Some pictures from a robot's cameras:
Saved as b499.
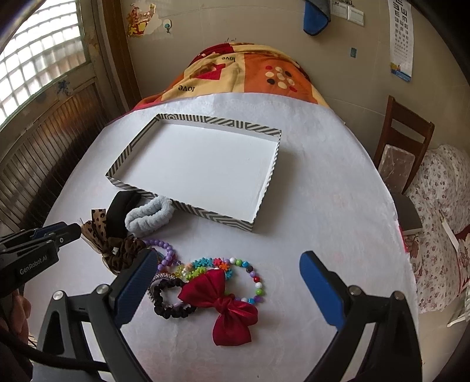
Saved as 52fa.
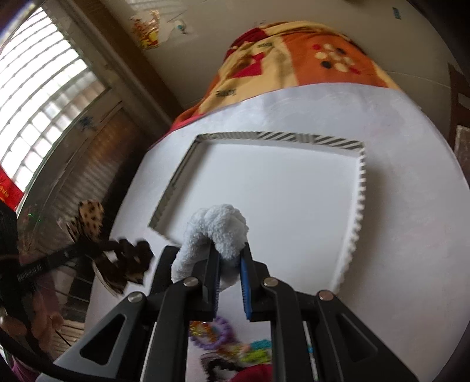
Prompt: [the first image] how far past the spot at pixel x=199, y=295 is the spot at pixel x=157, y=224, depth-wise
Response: 5.9 centimeters

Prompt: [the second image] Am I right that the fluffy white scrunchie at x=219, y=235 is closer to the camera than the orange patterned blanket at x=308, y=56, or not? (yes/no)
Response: yes

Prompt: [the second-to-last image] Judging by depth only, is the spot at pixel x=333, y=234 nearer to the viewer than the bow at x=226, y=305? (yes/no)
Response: no

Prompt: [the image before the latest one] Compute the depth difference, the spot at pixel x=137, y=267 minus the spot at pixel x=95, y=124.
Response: -46.8 centimeters

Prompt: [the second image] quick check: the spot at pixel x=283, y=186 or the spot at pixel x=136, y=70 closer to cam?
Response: the spot at pixel x=283, y=186

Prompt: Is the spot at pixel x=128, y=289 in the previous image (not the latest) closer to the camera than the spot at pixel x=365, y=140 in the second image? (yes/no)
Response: yes

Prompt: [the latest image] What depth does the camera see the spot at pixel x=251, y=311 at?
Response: 6.0 centimeters

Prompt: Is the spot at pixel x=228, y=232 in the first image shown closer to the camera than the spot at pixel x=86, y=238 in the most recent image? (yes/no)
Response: no

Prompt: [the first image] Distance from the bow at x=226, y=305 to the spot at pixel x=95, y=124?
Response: 80.1 centimeters

